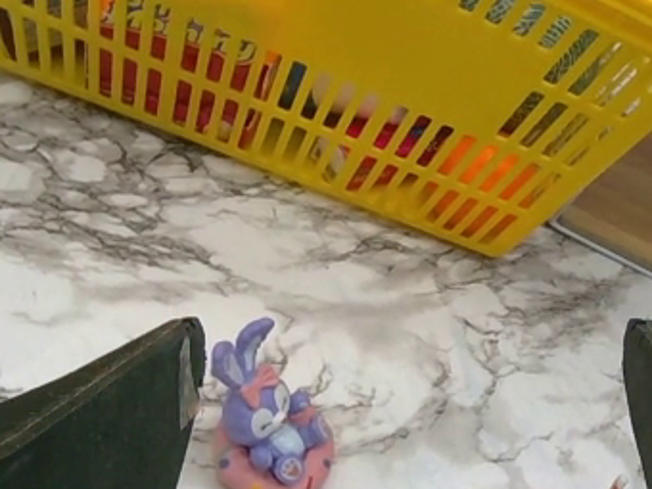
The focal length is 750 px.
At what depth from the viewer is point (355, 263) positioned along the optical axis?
500 millimetres

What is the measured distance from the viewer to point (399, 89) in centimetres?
42.4

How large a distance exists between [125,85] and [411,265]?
0.702 ft

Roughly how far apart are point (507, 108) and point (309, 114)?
125mm

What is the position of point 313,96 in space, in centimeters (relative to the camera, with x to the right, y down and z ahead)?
(-0.6, -8.8, 45.4)

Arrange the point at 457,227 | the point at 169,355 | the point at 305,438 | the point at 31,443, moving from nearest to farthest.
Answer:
the point at 31,443 → the point at 169,355 → the point at 305,438 → the point at 457,227

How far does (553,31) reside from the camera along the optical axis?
0.373 metres

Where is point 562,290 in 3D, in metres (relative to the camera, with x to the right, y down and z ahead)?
(0.177, 0.034, 0.545)

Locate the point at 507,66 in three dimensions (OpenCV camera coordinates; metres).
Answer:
(0.096, -0.095, 0.390)

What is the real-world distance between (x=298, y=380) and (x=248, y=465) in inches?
2.83

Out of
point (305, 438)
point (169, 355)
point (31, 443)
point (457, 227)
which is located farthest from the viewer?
point (457, 227)

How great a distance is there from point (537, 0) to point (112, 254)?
0.272 metres

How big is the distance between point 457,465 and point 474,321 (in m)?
0.106

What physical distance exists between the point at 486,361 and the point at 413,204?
0.116 metres

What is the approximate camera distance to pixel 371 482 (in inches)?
16.23

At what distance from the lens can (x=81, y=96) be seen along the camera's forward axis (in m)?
0.498

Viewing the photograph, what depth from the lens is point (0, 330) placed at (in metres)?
0.405

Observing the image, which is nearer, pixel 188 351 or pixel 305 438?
pixel 188 351

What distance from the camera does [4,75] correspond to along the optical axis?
0.503 metres

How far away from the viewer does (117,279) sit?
44.1cm

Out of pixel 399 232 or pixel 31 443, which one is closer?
pixel 31 443

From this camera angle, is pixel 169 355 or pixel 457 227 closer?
pixel 169 355

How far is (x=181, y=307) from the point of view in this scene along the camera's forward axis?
44.3cm
